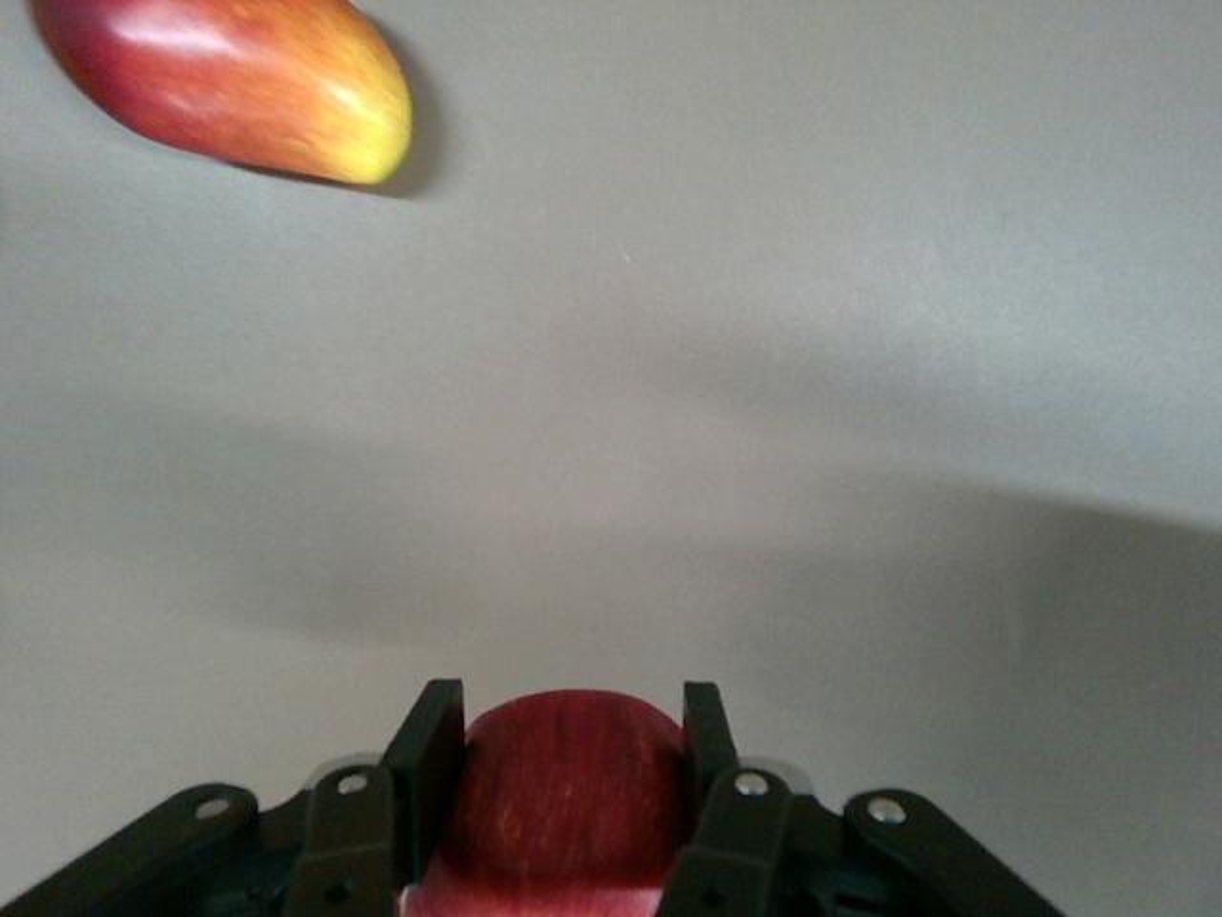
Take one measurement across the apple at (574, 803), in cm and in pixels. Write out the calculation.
Actual span: about 4.0 cm
Endpoints: (457, 803), (690, 803)
Span in the image = 690 - 457 = 233 px
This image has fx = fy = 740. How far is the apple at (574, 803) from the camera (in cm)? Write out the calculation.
Distance from the camera = focal length * actual span / span in the image = 740 * 4.0 / 233 = 12.7 cm
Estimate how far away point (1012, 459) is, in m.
0.33
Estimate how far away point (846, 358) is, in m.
0.31
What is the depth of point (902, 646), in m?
0.35
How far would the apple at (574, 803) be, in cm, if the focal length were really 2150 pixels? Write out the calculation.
Distance from the camera = focal length * actual span / span in the image = 2150 * 4.0 / 233 = 36.9 cm
